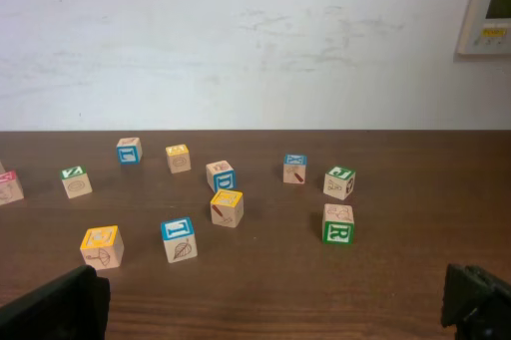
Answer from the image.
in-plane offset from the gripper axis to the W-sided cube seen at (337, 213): right 8.2 centimeters, down 11.6 centimeters
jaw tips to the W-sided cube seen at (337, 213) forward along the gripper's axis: 22.0 centimeters
